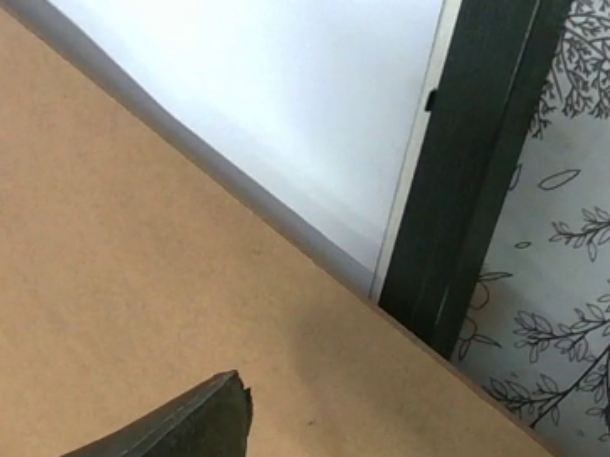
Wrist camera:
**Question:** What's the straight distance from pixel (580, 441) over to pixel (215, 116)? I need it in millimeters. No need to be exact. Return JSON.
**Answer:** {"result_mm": 119}

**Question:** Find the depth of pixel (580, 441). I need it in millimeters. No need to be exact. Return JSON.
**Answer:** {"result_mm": 149}

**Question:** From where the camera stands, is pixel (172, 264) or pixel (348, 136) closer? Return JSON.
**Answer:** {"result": "pixel (348, 136)"}

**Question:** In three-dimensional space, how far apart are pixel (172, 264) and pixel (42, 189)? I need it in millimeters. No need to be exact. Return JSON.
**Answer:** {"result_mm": 57}

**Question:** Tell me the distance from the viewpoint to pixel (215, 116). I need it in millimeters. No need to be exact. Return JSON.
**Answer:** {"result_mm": 194}

